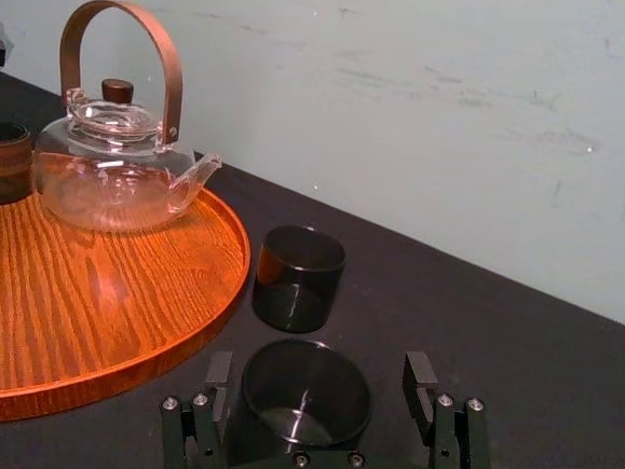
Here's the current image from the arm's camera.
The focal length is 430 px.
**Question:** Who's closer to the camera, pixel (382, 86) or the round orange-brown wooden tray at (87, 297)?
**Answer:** round orange-brown wooden tray at (87, 297)

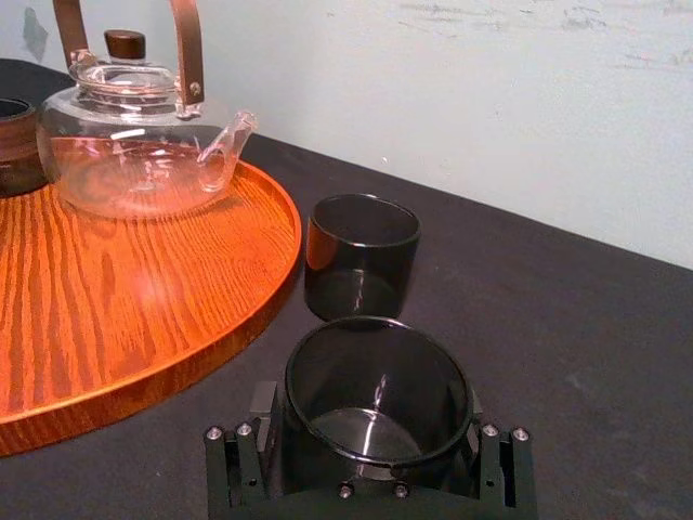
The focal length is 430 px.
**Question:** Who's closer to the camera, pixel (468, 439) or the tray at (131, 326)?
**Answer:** pixel (468, 439)

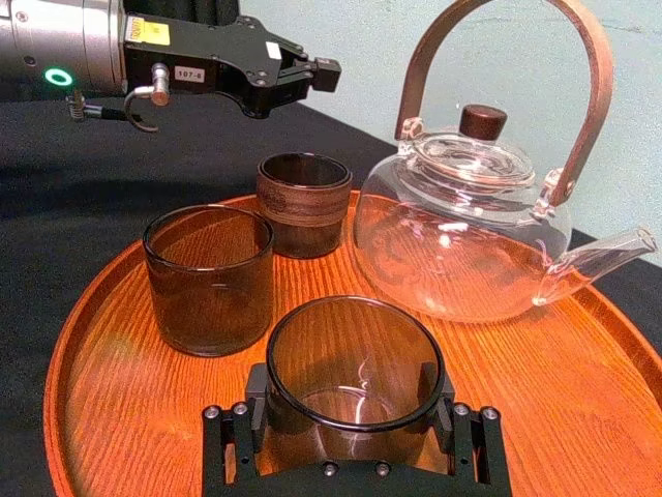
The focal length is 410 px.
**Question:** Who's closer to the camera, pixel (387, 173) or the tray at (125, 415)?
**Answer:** tray at (125, 415)

